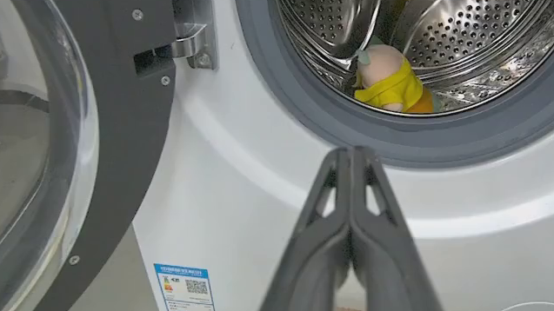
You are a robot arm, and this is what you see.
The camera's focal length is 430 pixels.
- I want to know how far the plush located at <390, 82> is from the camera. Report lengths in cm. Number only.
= 53.7
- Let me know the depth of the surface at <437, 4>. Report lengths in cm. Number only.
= 67.6
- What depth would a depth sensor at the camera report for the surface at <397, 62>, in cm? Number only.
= 54.8
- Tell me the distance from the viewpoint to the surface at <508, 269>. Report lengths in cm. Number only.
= 45.3
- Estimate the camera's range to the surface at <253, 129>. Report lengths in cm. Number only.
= 44.3
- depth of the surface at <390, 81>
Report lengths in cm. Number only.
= 53.8
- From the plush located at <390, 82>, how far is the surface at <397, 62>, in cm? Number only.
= 3.4
